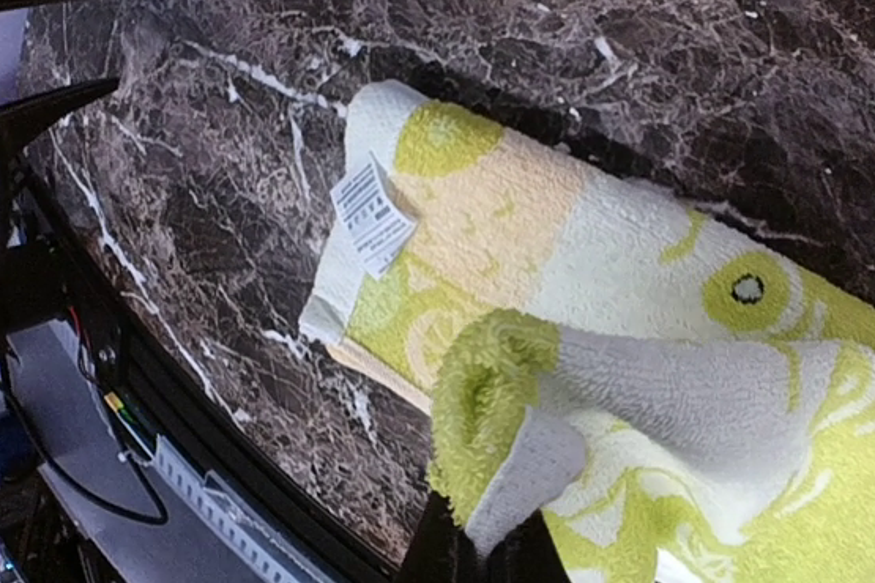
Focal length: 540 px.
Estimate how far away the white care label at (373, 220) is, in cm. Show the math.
True size: about 3.2 cm
Opposite edges: (345, 176), (396, 256)
Size in pixels = sqrt((396 - 345)^2 + (256 - 176)^2) = 95 px
Depth = focal length * true size / size in pixels = 540 * 3.2 / 95 = 18.2 cm
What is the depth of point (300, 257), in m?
0.221
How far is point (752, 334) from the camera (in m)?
0.138
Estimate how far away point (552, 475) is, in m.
0.082
